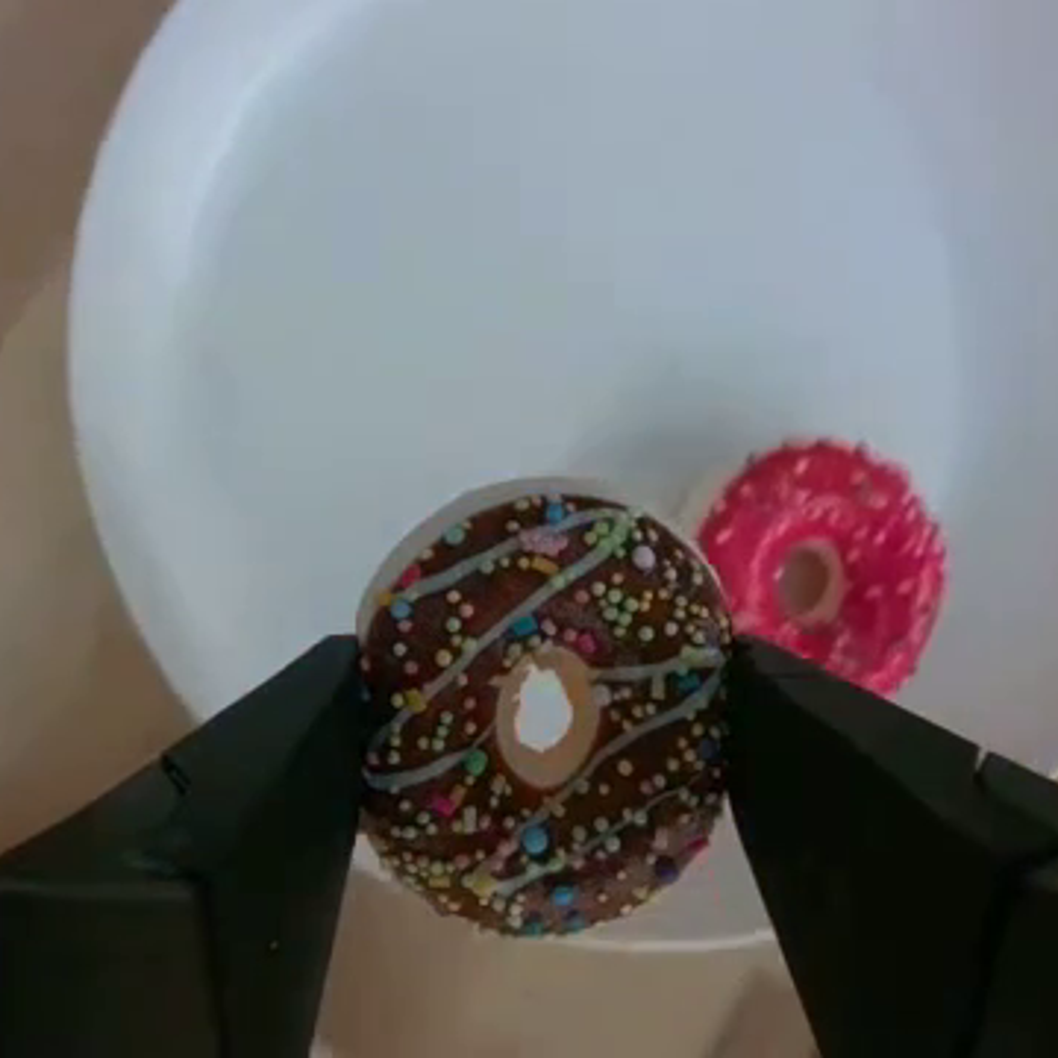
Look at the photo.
Before I pick it up, is the brown sprinkled donut seen at 545,715 wider than 0.02 m? (Y/N) Y
Checking: how far is the brown sprinkled donut seen at 545,715 from my camera right now? A rough figure will do. 0.10 m
So how far is the brown sprinkled donut seen at 545,715 from the small red donut seen at 821,565? A rough figure will do. 0.09 m
